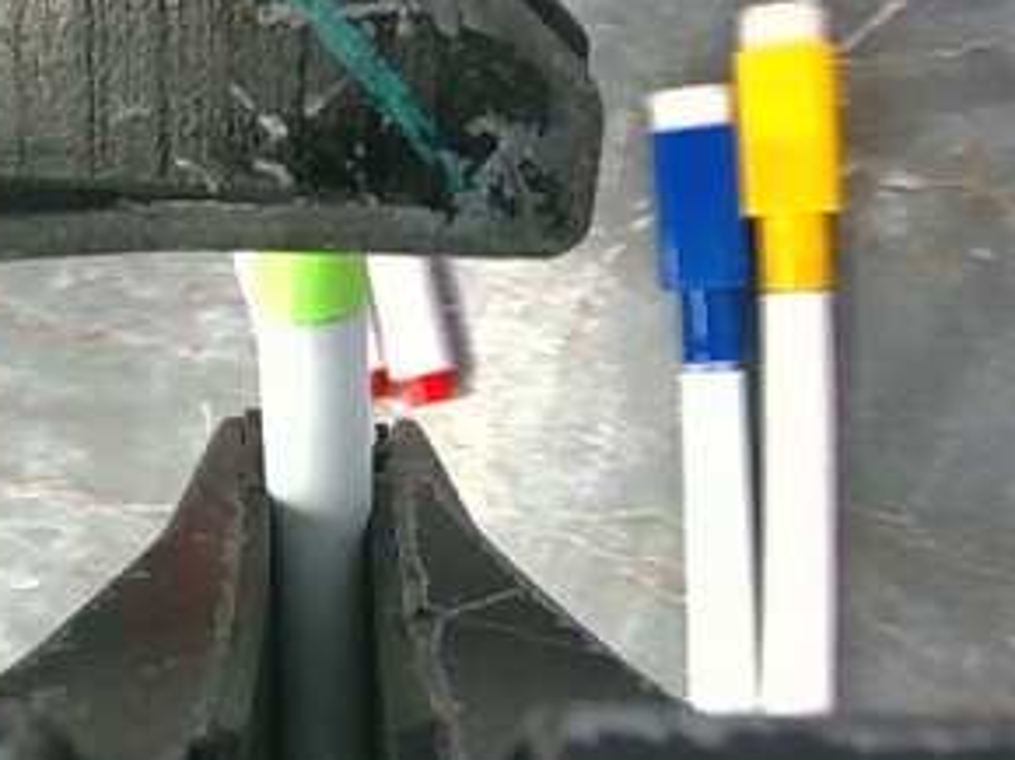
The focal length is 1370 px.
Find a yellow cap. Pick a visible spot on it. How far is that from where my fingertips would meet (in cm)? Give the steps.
Where the fingertips would meet: at (329, 464), depth ≈ 14.9 cm
Yellow cap: at (785, 61), depth ≈ 19.1 cm
Forward = object depth - fingertip depth = 19.1 - 14.9 = 4.2 cm
Right of the fingertips ≈ 6.4 cm
Down from the fingertips ≈ -5.2 cm
Distance = √(forward² + right² + down²) = √(4.2² + 6.4² + (-5.2)²) = 9.3 cm
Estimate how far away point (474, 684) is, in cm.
8.0
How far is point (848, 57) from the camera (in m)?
0.199
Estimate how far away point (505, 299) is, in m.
0.223
